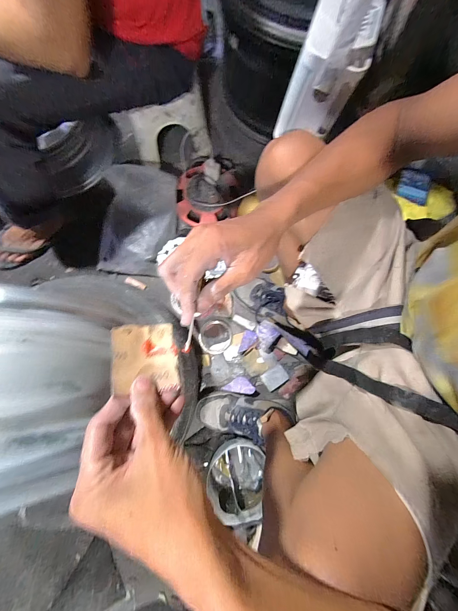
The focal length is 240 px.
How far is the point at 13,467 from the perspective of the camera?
0.233 m

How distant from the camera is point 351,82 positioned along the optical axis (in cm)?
37.0

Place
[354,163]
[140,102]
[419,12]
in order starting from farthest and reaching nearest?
[140,102]
[419,12]
[354,163]

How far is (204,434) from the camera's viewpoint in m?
0.676

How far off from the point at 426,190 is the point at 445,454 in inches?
21.97

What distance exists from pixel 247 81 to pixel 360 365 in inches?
30.45

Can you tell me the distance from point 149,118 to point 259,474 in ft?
3.161

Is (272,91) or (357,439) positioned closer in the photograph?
(357,439)

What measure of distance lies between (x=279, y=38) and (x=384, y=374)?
702mm

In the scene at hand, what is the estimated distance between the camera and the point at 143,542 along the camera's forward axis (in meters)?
0.145

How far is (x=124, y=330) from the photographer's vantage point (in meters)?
0.231

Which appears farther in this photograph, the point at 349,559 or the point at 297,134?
the point at 297,134

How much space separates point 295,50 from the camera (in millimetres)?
538

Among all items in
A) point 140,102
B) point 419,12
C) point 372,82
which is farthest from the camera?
point 140,102

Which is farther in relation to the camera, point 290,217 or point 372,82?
point 372,82

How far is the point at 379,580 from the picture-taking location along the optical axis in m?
0.212

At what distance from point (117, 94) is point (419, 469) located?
0.800 metres

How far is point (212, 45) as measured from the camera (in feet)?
2.708

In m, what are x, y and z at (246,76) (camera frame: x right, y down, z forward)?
(0.046, -0.611, 0.649)

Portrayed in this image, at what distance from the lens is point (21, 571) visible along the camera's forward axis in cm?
61.5

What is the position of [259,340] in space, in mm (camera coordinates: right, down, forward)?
(89, 101, 703)

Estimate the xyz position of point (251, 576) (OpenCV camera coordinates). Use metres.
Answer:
(0.014, 0.171, 0.154)

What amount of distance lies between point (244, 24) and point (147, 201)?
454mm
